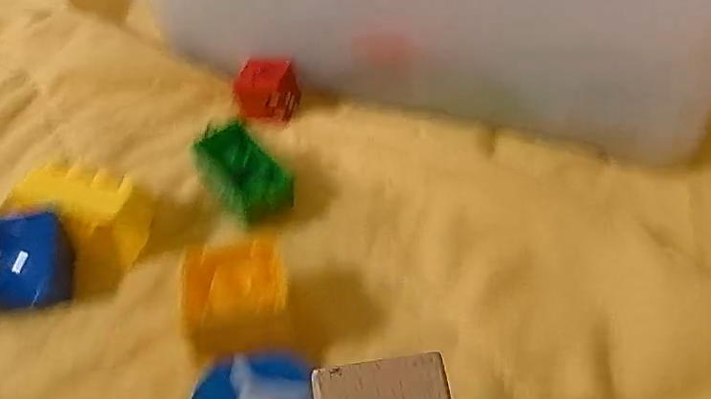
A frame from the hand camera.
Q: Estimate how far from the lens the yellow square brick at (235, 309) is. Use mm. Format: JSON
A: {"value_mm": 200}
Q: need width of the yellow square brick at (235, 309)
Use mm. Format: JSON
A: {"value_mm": 32}
